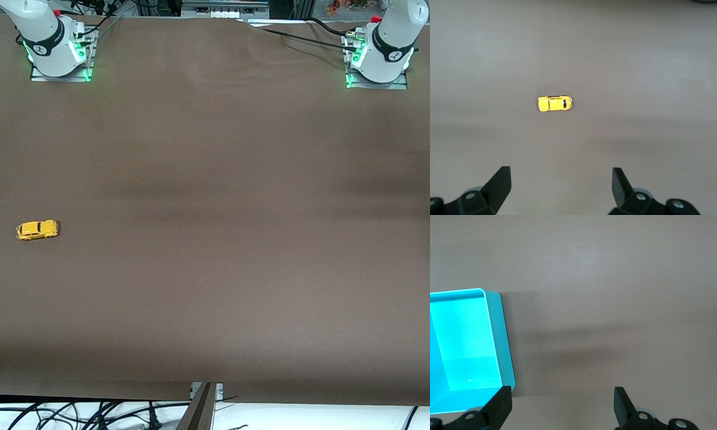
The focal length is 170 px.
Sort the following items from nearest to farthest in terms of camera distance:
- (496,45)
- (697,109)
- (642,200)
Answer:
(642,200), (496,45), (697,109)

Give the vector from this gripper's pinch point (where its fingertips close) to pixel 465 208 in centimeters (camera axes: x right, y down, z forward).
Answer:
(-5.1, -0.3, -6.7)

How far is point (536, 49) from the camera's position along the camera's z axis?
0.54m

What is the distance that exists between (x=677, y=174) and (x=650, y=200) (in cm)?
62.6

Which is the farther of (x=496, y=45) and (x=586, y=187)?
(x=586, y=187)

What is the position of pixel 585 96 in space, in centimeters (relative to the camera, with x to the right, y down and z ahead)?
(3.3, -3.8, 56.6)

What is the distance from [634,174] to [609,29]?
1.612ft

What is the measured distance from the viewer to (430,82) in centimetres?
54.7

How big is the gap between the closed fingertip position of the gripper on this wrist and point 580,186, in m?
0.51

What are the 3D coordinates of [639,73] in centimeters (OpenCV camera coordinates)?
(20.7, -11.1, 55.4)

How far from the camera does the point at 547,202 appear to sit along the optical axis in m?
0.63

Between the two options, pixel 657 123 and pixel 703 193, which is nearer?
pixel 657 123

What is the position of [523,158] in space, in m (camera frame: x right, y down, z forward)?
(-0.178, 0.175, 0.599)

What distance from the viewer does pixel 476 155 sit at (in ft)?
1.95

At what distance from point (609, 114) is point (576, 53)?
225 millimetres

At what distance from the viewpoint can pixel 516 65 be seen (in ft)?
1.79

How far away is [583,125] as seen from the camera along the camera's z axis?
0.58 meters

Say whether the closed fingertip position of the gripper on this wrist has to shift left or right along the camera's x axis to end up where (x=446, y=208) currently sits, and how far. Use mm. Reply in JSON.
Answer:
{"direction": "left", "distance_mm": 66}

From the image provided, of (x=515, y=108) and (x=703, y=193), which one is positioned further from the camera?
(x=703, y=193)

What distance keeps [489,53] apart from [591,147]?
1.475 ft

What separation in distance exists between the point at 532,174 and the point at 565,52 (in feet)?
1.41

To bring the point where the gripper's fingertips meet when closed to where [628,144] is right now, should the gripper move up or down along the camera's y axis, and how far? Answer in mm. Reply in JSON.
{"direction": "down", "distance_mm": 66}

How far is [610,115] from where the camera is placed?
57.6cm

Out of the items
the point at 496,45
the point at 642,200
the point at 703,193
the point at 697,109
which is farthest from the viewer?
the point at 703,193

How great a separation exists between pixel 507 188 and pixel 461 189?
0.63 metres

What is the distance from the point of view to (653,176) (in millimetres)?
609

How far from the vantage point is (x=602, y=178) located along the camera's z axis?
2.009ft
